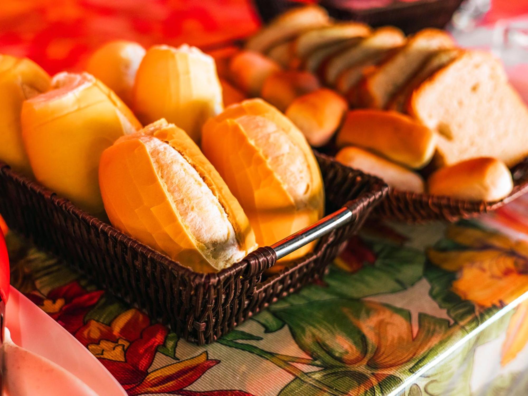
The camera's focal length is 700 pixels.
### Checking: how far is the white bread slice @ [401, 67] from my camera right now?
I'd say 719 millimeters.

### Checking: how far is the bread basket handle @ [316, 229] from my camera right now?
I'd say 446 millimeters.

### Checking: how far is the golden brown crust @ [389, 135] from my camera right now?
I'd say 591 millimeters.

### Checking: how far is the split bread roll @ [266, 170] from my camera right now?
I'd say 480 millimeters.

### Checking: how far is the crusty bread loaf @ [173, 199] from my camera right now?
I'd say 444 millimeters.

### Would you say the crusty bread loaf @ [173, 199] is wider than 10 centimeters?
Nope

